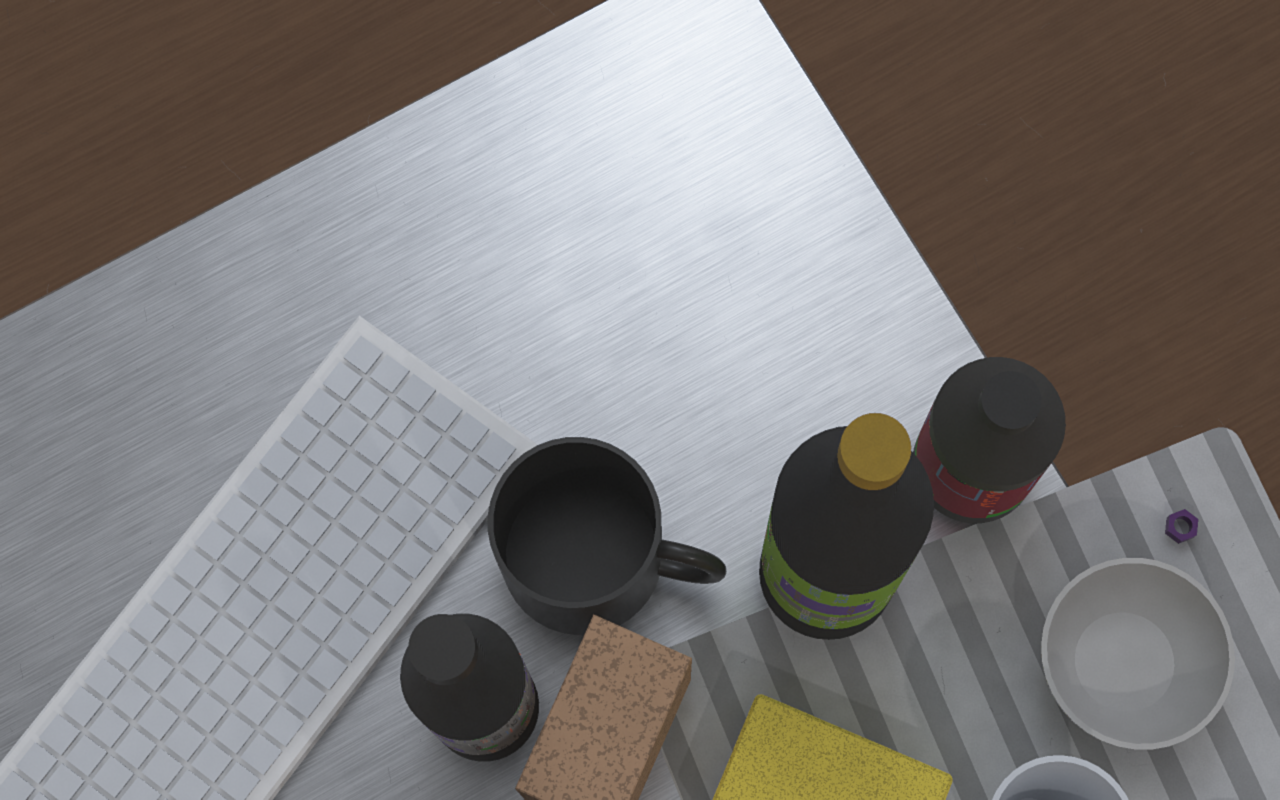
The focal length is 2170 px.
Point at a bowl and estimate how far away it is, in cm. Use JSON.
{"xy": [1137, 653], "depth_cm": 119.1}
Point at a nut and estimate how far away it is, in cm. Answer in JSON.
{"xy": [1188, 519], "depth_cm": 120.7}
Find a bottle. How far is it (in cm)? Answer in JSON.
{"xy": [844, 527], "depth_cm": 98.6}
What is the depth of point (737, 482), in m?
1.22
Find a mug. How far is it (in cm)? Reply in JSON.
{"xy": [585, 535], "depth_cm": 121.2}
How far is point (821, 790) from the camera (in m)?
1.15
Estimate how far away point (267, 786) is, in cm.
117.0
